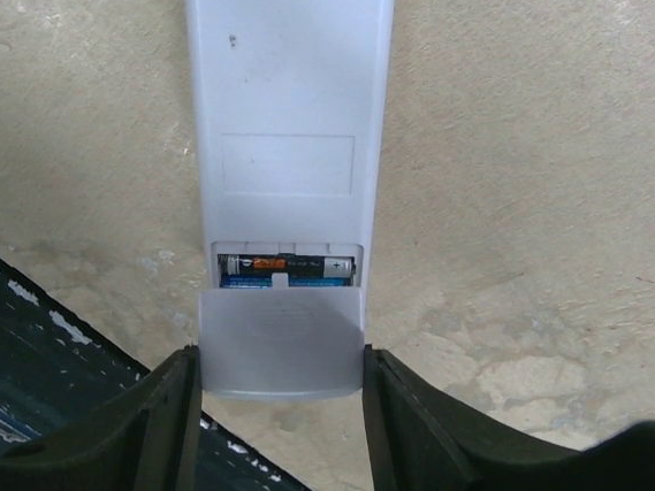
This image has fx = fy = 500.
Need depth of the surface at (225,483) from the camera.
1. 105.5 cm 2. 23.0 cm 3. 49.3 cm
2

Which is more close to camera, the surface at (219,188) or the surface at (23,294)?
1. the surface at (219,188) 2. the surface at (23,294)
1

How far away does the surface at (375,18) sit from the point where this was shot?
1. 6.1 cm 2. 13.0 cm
2

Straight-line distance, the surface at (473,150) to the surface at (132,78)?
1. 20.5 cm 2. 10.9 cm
2

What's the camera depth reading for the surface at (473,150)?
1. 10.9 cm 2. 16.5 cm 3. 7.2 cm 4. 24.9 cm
2

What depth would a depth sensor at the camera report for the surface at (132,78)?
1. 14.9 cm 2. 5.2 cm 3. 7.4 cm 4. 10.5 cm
1

